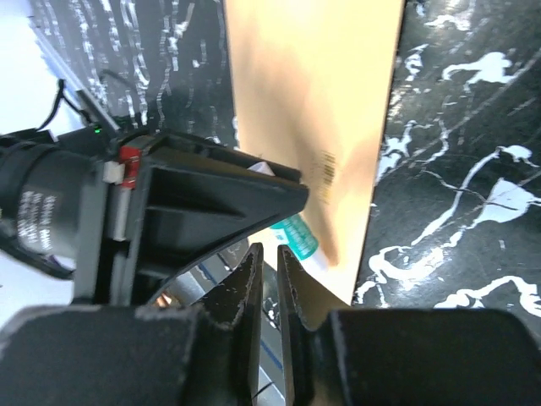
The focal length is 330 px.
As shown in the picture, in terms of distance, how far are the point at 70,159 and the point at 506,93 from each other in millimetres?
190

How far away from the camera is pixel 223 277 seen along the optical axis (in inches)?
15.12

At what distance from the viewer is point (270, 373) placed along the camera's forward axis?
0.407 m

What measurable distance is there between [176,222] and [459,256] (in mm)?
133

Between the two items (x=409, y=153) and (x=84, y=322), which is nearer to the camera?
(x=84, y=322)

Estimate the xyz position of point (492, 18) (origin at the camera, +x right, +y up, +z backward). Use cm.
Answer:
(6.7, 5.8, -10.1)

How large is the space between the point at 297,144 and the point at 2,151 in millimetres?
150

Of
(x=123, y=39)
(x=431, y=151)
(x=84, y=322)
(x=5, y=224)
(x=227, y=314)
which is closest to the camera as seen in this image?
(x=84, y=322)

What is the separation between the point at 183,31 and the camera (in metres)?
0.233

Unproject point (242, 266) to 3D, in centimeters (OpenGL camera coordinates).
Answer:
(-1.1, -2.0, -11.3)

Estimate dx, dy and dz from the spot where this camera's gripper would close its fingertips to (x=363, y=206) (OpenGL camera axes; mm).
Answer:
(49, 19, -25)

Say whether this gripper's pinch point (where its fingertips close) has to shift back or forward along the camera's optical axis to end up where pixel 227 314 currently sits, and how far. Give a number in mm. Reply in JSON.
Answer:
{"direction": "back", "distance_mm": 75}

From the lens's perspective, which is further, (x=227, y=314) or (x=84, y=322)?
(x=227, y=314)

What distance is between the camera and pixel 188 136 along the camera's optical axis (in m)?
0.192

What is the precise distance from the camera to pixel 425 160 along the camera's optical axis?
0.137 metres

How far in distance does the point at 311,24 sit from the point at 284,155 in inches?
3.02

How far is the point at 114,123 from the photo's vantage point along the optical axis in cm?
46.1

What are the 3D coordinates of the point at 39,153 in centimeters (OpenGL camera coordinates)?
(-11.7, 2.7, -16.4)

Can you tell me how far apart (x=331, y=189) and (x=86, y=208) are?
12.3cm

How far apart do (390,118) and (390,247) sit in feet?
0.223

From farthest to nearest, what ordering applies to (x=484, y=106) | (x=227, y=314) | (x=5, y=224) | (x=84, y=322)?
1. (x=5, y=224)
2. (x=484, y=106)
3. (x=227, y=314)
4. (x=84, y=322)

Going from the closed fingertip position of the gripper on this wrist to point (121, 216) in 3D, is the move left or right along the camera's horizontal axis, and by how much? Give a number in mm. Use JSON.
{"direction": "left", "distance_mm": 70}

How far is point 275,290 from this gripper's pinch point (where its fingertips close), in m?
0.163

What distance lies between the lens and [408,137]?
13.9 cm

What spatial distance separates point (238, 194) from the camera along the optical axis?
0.547ft

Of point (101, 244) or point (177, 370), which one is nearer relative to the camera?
point (177, 370)

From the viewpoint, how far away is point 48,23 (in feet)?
1.631
